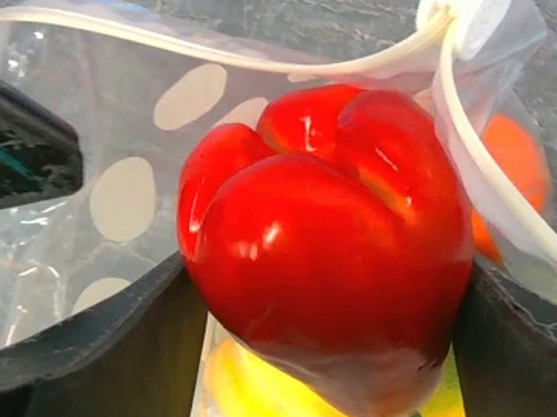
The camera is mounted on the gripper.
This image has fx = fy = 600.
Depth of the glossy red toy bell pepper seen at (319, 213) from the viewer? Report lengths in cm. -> Its depth is about 10.8cm.
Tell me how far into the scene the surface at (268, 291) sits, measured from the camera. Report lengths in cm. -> The camera is 10.9cm from the surface at (268, 291).
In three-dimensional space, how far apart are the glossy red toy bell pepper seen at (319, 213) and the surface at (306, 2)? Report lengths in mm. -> It's about 289mm.
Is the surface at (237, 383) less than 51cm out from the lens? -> yes
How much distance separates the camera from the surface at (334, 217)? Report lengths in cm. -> Around 10.8cm.
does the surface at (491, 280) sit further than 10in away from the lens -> no
